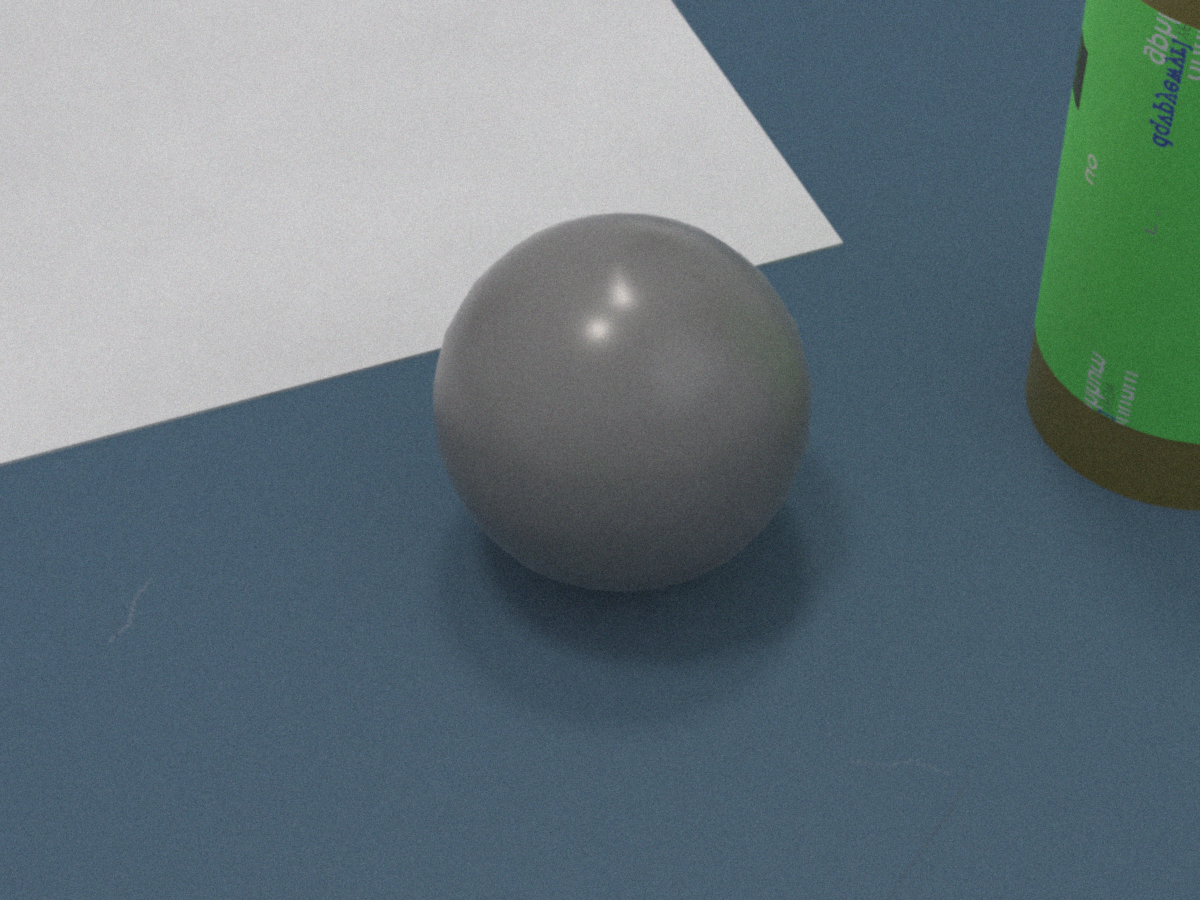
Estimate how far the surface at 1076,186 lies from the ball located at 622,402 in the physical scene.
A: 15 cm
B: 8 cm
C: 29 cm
B
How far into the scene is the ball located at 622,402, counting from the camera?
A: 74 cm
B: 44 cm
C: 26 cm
C
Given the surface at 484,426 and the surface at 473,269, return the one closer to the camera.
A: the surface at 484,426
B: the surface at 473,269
A
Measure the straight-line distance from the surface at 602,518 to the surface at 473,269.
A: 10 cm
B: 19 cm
A
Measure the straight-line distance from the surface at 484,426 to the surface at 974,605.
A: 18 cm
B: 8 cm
B
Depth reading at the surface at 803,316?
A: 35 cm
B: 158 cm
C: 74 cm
A
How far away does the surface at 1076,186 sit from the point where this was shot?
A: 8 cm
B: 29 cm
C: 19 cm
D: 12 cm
B
